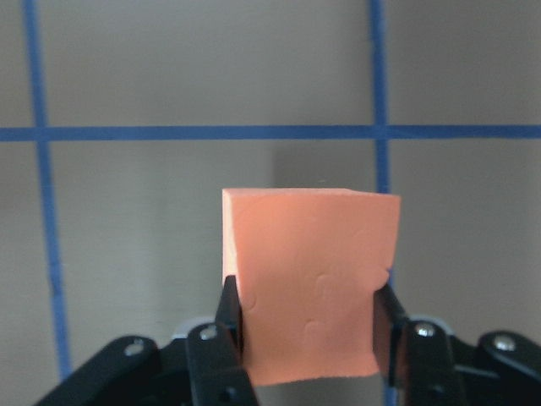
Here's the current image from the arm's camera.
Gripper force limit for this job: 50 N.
**Question:** Roughly how far is the orange block seen at (308, 283) from the spot at (85, 295) in the actual scene? Use centimetres. Just the number.
**Answer:** 22.6

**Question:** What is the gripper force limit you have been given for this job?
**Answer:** 50 N

**Question:** From the camera, how far is the orange block seen at (308, 283)? Use centimetres. Just the number.
**Answer:** 13.5

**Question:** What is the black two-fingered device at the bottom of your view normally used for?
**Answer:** It is used for gripping and holding objects.

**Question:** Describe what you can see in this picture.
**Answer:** A black two-fingered gripper is holding an orange-pink block above a grey surface marked with crossing blue lines.

